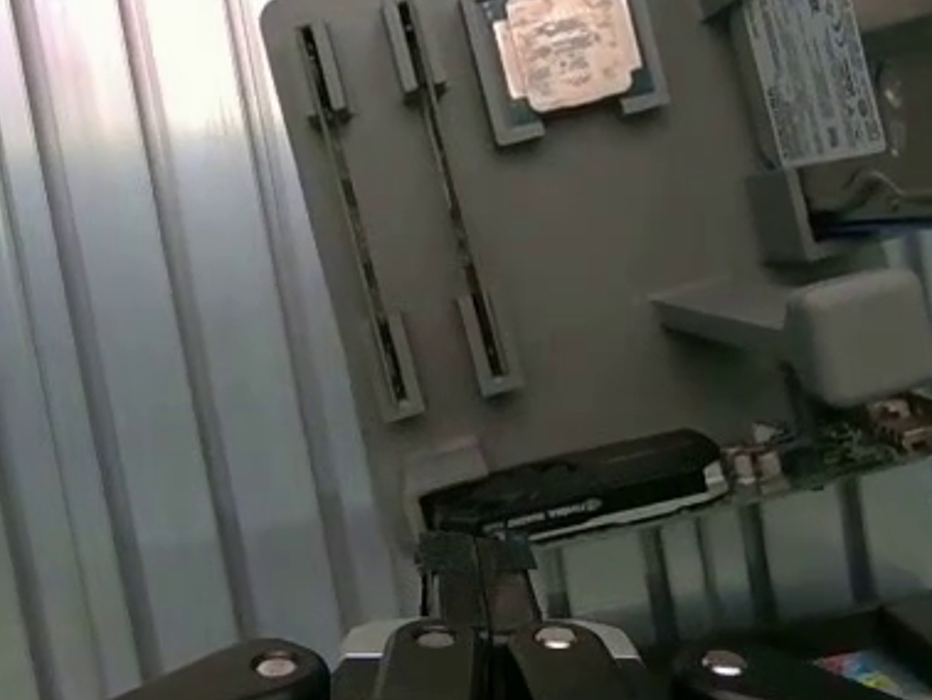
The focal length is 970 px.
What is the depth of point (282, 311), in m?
0.368
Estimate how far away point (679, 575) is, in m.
0.376
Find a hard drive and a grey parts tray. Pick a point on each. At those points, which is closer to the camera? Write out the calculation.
Hard drive: at (913, 75), depth ≈ 24.7 cm
Grey parts tray: at (504, 240), depth ≈ 36.0 cm
Comparison: 24.7 < 36.0
Closer to the camera: hard drive
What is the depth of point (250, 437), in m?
0.369
